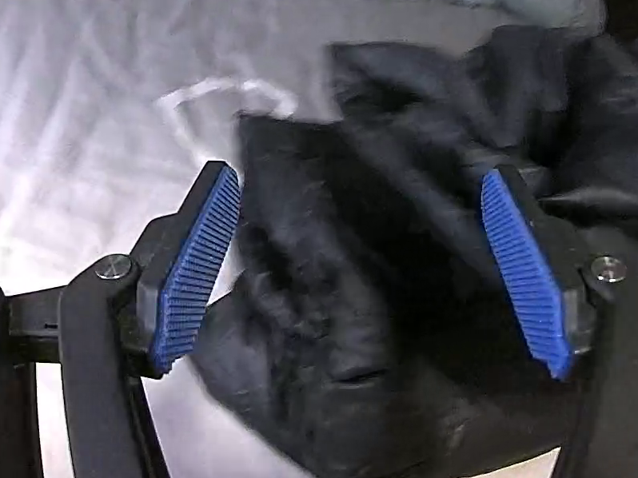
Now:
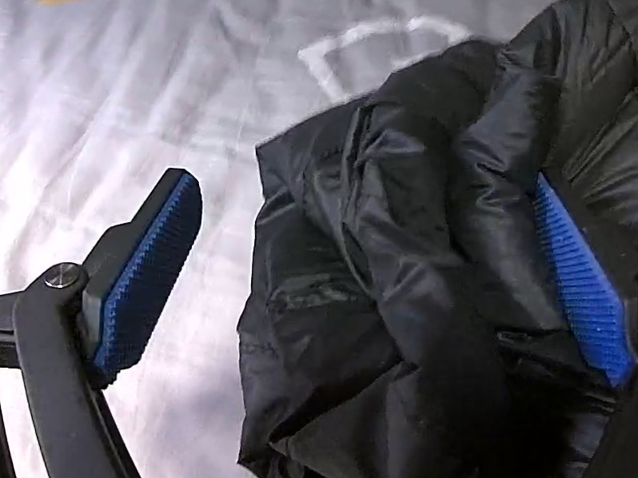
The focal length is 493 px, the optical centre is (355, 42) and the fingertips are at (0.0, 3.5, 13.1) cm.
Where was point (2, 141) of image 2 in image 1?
out of view
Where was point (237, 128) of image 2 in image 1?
[114, 165]
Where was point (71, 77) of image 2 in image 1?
out of view
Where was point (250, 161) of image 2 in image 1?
[127, 194]
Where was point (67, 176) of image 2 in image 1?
out of view
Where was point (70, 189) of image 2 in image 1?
out of view
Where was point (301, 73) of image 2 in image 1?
[160, 121]
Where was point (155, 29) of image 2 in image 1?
[36, 59]
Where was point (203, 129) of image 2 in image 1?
[87, 164]
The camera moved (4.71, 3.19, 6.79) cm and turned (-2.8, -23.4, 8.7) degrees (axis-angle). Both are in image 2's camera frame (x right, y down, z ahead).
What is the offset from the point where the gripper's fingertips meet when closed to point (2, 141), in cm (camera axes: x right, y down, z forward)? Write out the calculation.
Same point in image 1: out of view, so can't triangulate
Estimated depth ≈ 22.5 cm
Right of the camera ≈ -20.3 cm
Down from the camera ≈ 5.7 cm
From the fingertips = (right, down, depth) − fingertips = (-20.3, 5.7, 22.5) − (0.0, 3.5, 13.1) = (-20.3, 2.2, 9.4) cm
Between the fingers? no
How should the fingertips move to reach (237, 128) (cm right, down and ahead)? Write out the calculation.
Same point in image 1: (114, 165)
Lens distortion: too large to triangulate
Estimated depth ≈ 26.3 cm
Right of the camera ≈ -6.5 cm
Down from the camera ≈ 4.7 cm
From the fingertips = (right, down, depth) − fingertips = (-6.5, 4.7, 26.3) − (0.0, 3.5, 13.1) = (-6.5, 1.2, 13.2) cm
Between the fingers? no
